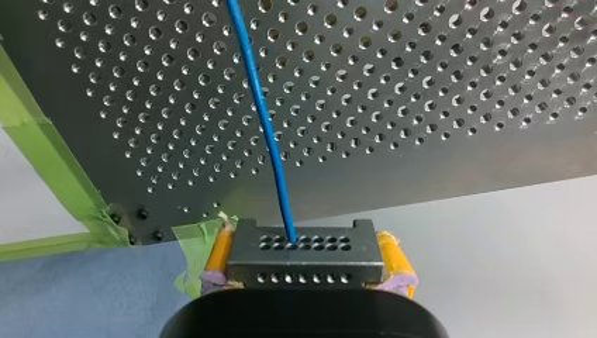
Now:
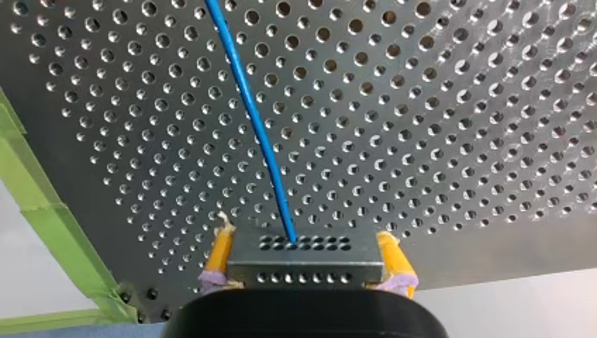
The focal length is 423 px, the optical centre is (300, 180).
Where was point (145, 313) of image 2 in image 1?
[136, 235]
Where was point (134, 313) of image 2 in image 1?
[125, 234]
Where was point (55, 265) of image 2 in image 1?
[42, 186]
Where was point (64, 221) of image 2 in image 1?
[48, 138]
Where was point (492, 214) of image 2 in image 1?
[480, 122]
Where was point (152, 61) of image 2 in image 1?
out of view
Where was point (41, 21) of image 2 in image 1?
out of view
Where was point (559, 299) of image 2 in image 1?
[543, 212]
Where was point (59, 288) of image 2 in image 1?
[48, 210]
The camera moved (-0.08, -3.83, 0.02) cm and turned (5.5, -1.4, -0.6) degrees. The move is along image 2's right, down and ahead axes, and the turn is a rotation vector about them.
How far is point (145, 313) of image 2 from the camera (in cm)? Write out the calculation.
Same point in image 1: (136, 235)
Lens distortion: small
Corrected for the turn = (136, 235) rotated by (-5.5, 1.4, 0.6) degrees = (144, 275)
Parallax in y = 275 - 313 = -38 px
Pixels from centre = 275 - 180 = 95 px
Depth = (focal length * move down - pixels from centre * move ahead) / parallax = (423 * (-3.83) - 95 * 0.02) / (-38) = (-1620.09 - 1.9) / (-38) = -1621.99 / (-38) = 42.7 cm
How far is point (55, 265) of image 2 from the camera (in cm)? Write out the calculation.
Same point in image 1: (42, 186)
Lens distortion: small
Corrected for the turn = (42, 186) rotated by (-5.5, 1.4, 0.6) degrees = (54, 224)
Parallax in y = 224 - 265 = -41 px
Pixels from centre = 224 - 180 = 44 px
Depth = (focal length * move down - pixels from centre * move ahead) / parallax = (423 * (-3.83) - 44 * 0.02) / (-41) = (-1620.09 - 0.88) / (-41) = -1620.97 / (-41) = 39.5 cm
